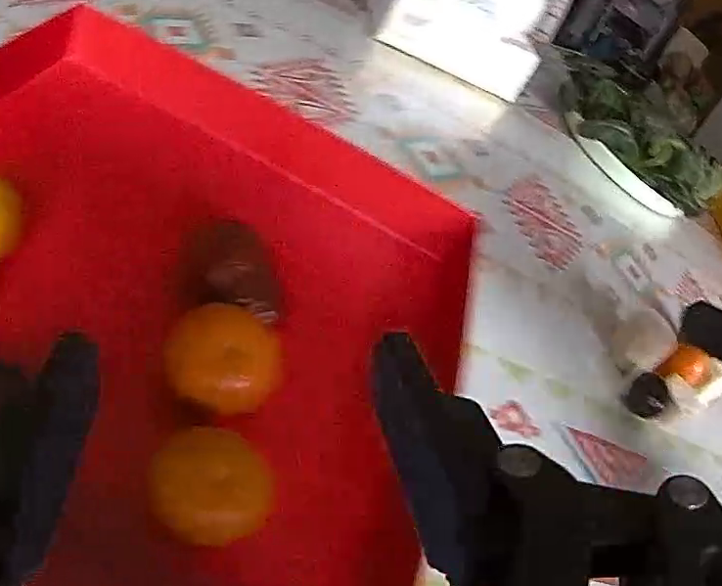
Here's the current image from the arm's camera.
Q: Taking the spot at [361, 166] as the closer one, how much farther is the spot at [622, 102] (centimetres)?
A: 24.6 centimeters
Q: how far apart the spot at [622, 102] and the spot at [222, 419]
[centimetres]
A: 50.1 centimeters
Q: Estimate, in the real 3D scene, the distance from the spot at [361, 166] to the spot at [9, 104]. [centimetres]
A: 17.0 centimeters
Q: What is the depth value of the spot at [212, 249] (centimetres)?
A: 20.7 centimeters
